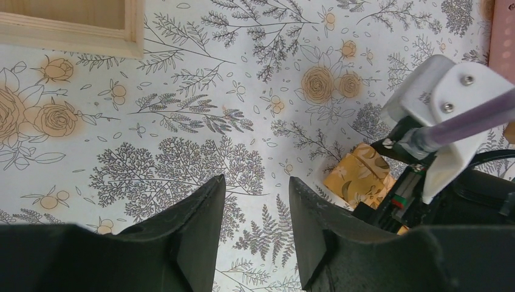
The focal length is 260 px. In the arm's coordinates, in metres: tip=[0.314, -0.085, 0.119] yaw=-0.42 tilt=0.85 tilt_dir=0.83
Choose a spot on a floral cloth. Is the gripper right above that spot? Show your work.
Floral cloth: pixel (260, 85)
Where the gripper would land: (217, 159)
Error right in the image: about 0.043 m
Error up in the image: about 0.072 m
Image right, in the arm's axes = (cos(yaw), sin(yaw)) = (cos(-0.42), sin(-0.42)) = (0.913, -0.408)
Image up, in the arm's axes = (-sin(yaw), cos(yaw)) = (0.408, 0.913)
Move = error right * image right + error up * image up = 0.043 * (0.913, -0.408) + 0.072 * (0.408, 0.913) = (0.069, 0.048) m
New position = tip + move = (0.314, -0.085) + (0.069, 0.048) = (0.383, -0.037) m
Length of the move = sqrt(0.069^2 + 0.048^2) = 0.084 m
Lined up (within 0.02 m)? 0.084 >= 0.02, so no
